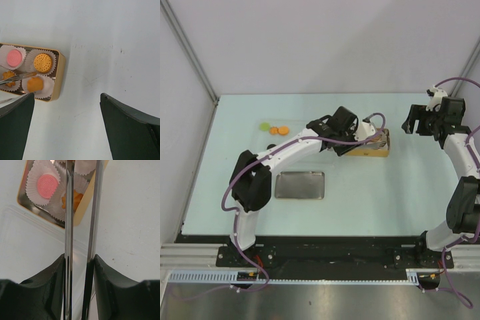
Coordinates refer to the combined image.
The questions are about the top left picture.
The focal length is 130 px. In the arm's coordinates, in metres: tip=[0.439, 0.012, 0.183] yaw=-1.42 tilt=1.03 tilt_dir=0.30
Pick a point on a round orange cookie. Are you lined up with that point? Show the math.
Round orange cookie: pixel (42, 63)
Going straight down, the gripper lands at: (83, 96)
Offset right in the image ≈ -0.096 m
Offset up in the image ≈ 0.081 m
Image right, in the arm's axes = (cos(yaw), sin(yaw)) = (cos(-1.42), sin(-1.42)) = (0.150, -0.989)
Image up, in the arm's axes = (-sin(yaw), cos(yaw)) = (0.989, 0.150)
Move = offset right × image right + offset up × image up = -0.096 × (0.150, -0.989) + 0.081 × (0.989, 0.150) = (0.066, 0.107) m
Target = tip + move = (0.439, 0.012) + (0.066, 0.107) = (0.505, 0.119) m
Distance to move = √(0.066² + 0.107²) = 0.126 m
Lined up (within 0.02 m)? 0.126 ≥ 0.02, so no
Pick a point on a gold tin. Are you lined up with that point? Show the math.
Gold tin: pixel (59, 71)
Going straight down, the gripper lands at: (83, 96)
Offset right in the image ≈ -0.048 m
Offset up in the image ≈ 0.055 m
Image right, in the arm's axes = (cos(yaw), sin(yaw)) = (cos(-1.42), sin(-1.42)) = (0.150, -0.989)
Image up, in the arm's axes = (-sin(yaw), cos(yaw)) = (0.989, 0.150)
Move = offset right × image right + offset up × image up = -0.048 × (0.150, -0.989) + 0.055 × (0.989, 0.150) = (0.047, 0.056) m
Target = tip + move = (0.439, 0.012) + (0.047, 0.056) = (0.486, 0.068) m
Distance to move = √(0.047² + 0.056²) = 0.073 m
Lined up (within 0.02 m)? 0.073 ≥ 0.02, so no
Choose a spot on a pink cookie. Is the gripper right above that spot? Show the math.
Pink cookie: pixel (14, 58)
Going straight down, the gripper lands at: (83, 96)
Offset right in the image ≈ -0.179 m
Offset up in the image ≈ 0.100 m
Image right, in the arm's axes = (cos(yaw), sin(yaw)) = (cos(-1.42), sin(-1.42)) = (0.150, -0.989)
Image up, in the arm's axes = (-sin(yaw), cos(yaw)) = (0.989, 0.150)
Move = offset right × image right + offset up × image up = -0.179 × (0.150, -0.989) + 0.100 × (0.989, 0.150) = (0.072, 0.192) m
Target = tip + move = (0.439, 0.012) + (0.072, 0.192) = (0.511, 0.204) m
Distance to move = √(0.072² + 0.192²) = 0.205 m
Lined up (within 0.02 m)? 0.205 ≥ 0.02, so no
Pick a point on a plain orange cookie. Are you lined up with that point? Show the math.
Plain orange cookie: pixel (34, 84)
Going straight down, the gripper lands at: (83, 96)
Offset right in the image ≈ -0.117 m
Offset up in the image ≈ 0.030 m
Image right, in the arm's axes = (cos(yaw), sin(yaw)) = (cos(-1.42), sin(-1.42)) = (0.150, -0.989)
Image up, in the arm's axes = (-sin(yaw), cos(yaw)) = (0.989, 0.150)
Move = offset right × image right + offset up × image up = -0.117 × (0.150, -0.989) + 0.030 × (0.989, 0.150) = (0.012, 0.120) m
Target = tip + move = (0.439, 0.012) + (0.012, 0.120) = (0.451, 0.132) m
Distance to move = √(0.012² + 0.120²) = 0.121 m
Lined up (within 0.02 m)? 0.121 ≥ 0.02, so no
